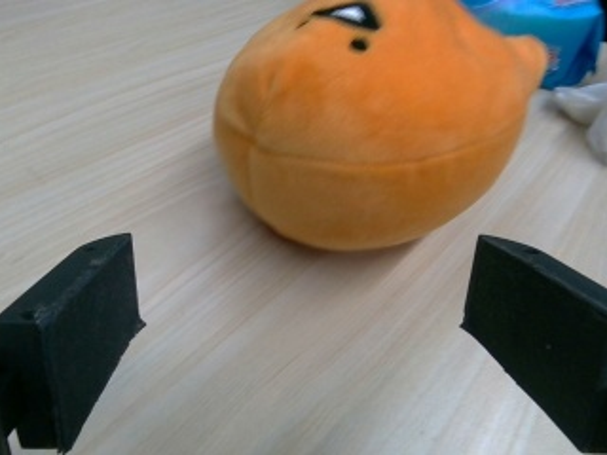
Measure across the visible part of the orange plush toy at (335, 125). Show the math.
True span ~ 11.6 cm
Edge pixels: (215, 125), (520, 125)
Span in pixels = 520 - 215 = 305 px
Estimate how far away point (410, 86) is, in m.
0.132
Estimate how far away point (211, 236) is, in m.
0.204
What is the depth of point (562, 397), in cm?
7.1
